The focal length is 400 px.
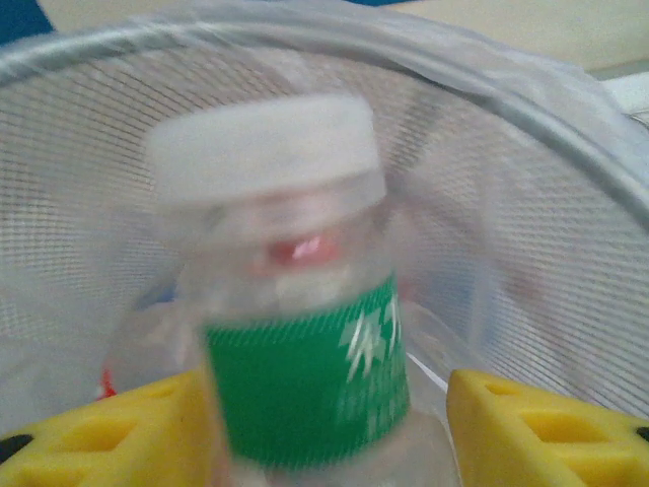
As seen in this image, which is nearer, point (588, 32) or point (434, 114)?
point (434, 114)

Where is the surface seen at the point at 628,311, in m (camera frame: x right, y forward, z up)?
(0.087, 0.113, -0.020)

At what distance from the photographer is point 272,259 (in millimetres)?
91

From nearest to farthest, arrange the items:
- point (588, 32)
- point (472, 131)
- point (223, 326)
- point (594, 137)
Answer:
point (223, 326) < point (594, 137) < point (472, 131) < point (588, 32)

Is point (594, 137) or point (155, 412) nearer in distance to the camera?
point (155, 412)

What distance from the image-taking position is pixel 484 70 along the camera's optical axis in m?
0.12

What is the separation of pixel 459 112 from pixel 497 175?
0.078 ft

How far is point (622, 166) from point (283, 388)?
0.337 ft

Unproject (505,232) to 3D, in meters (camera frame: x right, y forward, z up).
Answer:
(0.062, 0.137, 0.003)

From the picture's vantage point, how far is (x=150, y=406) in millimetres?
74

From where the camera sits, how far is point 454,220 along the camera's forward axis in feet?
0.50

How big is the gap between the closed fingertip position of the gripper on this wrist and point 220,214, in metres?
0.05

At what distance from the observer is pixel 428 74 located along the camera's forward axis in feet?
0.40

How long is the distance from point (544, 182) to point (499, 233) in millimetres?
25

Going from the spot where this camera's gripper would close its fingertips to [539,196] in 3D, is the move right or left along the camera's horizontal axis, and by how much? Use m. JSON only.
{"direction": "right", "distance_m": 0.065}

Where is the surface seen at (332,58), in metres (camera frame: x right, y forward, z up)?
(0.002, 0.126, 0.059)

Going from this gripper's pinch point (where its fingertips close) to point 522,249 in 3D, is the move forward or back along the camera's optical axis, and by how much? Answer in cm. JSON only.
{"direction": "forward", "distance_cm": 4.2}

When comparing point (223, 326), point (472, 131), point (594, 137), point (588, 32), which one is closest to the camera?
point (223, 326)

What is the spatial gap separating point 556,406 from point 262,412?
0.187 feet

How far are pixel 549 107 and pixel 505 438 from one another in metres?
0.09

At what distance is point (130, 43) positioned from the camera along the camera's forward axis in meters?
0.12

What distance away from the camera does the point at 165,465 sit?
0.07 metres

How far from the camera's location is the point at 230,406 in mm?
86

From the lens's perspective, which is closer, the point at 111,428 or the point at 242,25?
the point at 111,428

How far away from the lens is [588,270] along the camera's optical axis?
0.395 ft

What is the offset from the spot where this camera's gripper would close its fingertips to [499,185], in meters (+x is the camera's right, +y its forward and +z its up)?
(0.056, 0.037, 0.054)
